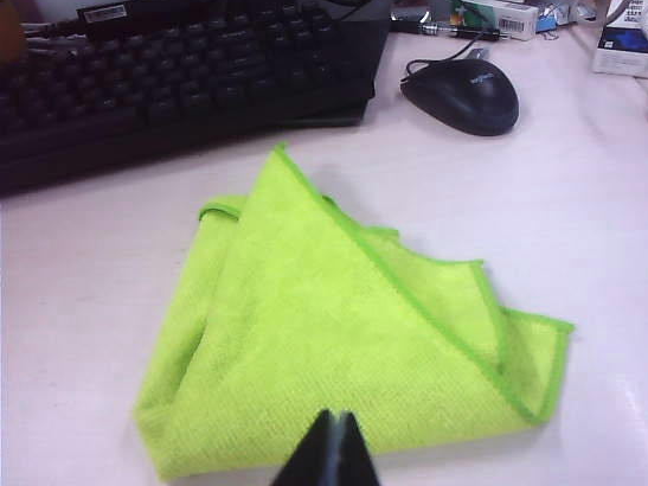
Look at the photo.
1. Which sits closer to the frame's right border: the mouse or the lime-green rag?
the mouse
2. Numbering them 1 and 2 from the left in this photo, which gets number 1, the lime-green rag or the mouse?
the lime-green rag
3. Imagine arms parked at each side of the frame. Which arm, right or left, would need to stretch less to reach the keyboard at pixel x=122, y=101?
left
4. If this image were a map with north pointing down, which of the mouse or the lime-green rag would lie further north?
the lime-green rag
